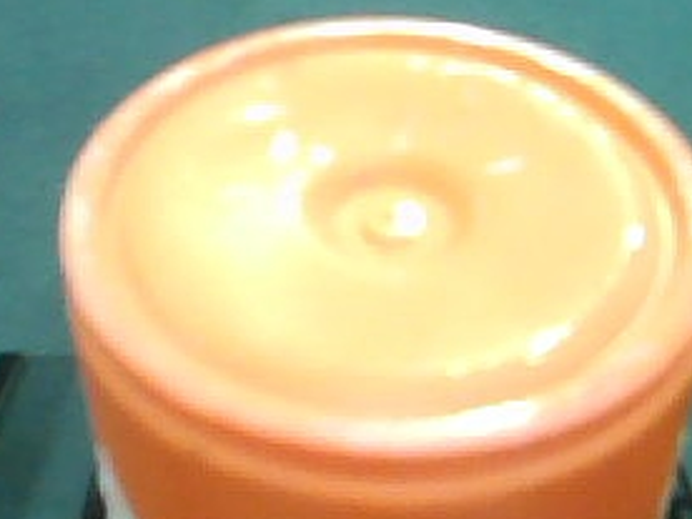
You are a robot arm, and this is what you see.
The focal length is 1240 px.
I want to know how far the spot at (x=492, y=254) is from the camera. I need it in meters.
0.08m
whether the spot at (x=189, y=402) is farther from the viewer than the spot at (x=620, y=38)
nope
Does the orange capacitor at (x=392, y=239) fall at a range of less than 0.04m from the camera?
nope
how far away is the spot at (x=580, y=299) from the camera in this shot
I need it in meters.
0.08m
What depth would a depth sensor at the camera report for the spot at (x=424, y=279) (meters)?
0.08m
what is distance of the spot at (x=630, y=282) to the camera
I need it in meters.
0.08m
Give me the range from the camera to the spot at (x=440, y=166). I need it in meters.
0.09m
